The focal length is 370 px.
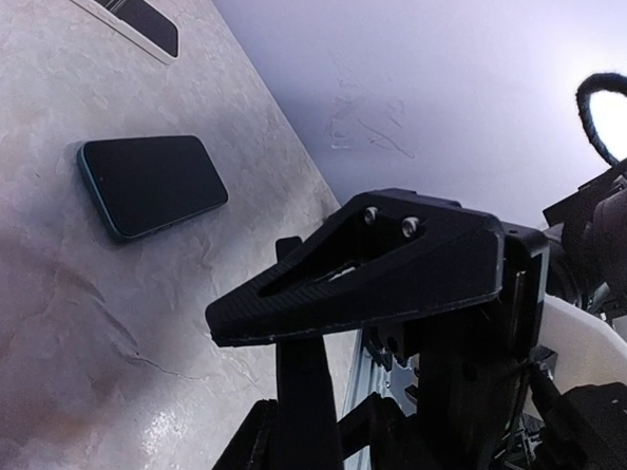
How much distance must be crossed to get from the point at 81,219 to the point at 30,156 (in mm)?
50

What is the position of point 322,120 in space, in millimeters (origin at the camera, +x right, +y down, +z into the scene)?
(16, -210, 668)

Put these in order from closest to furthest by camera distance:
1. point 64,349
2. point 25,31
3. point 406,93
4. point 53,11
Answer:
point 64,349
point 25,31
point 53,11
point 406,93

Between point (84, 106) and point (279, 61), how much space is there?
0.482 metres

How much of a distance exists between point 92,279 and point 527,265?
0.681 feet

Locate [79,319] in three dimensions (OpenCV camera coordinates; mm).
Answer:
(-123, 45, 167)

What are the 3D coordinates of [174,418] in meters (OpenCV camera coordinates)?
(-0.081, 0.107, 0.189)

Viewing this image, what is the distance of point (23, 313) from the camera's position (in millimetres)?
139

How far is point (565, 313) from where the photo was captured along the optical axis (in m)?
0.101

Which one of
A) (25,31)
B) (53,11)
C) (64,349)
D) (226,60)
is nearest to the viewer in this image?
(64,349)

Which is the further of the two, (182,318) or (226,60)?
(226,60)

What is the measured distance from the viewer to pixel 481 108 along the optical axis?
0.594 metres

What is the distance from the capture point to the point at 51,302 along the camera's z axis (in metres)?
0.155

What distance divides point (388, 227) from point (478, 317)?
0.045m

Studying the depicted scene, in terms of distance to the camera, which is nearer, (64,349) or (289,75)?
(64,349)

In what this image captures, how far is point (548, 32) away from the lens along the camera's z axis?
1.655 feet

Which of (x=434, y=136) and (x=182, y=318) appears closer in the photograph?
(x=182, y=318)

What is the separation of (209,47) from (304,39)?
22.2 cm

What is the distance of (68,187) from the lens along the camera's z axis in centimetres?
19.1

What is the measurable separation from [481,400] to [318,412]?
68 millimetres

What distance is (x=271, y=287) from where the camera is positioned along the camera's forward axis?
101 mm

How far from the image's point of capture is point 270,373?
0.286m

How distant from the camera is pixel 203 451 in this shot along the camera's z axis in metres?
0.193
